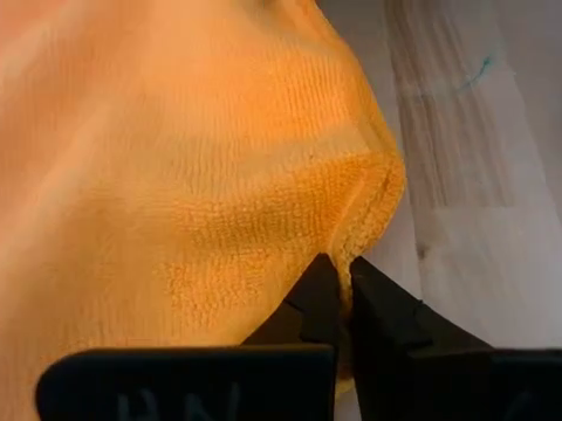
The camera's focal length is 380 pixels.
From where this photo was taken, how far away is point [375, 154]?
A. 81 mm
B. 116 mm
B
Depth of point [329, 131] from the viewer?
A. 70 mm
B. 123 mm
B
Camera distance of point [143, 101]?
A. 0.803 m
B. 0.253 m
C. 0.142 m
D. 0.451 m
C
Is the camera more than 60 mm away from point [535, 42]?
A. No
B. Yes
B
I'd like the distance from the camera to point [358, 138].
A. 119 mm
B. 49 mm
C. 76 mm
A
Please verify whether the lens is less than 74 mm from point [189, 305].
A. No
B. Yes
A
